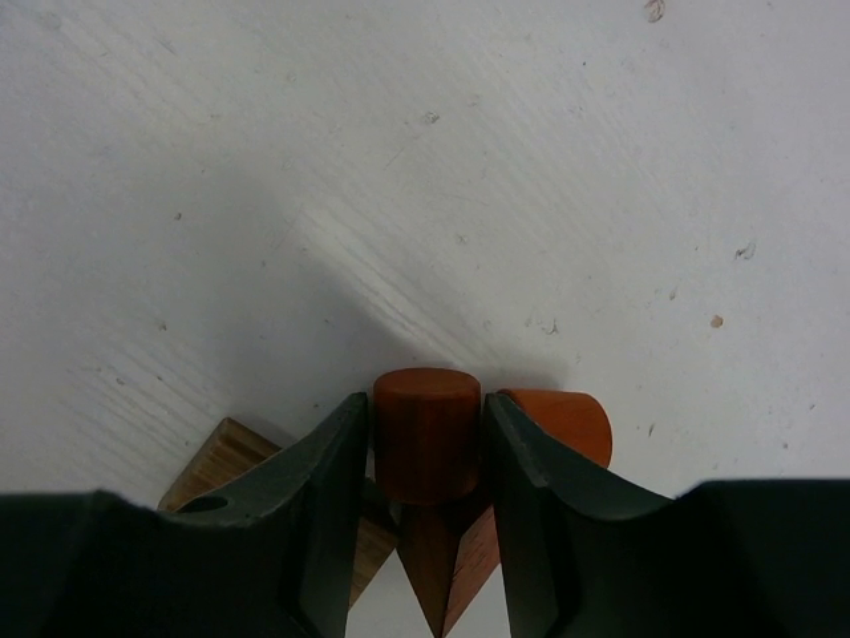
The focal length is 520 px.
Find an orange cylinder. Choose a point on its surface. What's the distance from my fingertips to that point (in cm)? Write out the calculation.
Where the fingertips would meet: pixel (430, 390), depth ≈ 14.9 cm
Orange cylinder: pixel (426, 406), depth ≈ 12.6 cm
Forward = object depth - fingertip depth = 12.6 - 14.9 = -2.3 cm
Right of the fingertips ≈ -0.1 cm
Down from the fingertips ≈ 0.1 cm
Total distance = √(forward² + right² + down²) = √((-2.3)² + (-0.1)² + 0.1²) = 2.3 cm
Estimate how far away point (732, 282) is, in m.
0.188
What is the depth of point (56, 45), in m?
0.109
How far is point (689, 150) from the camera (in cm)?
17.1
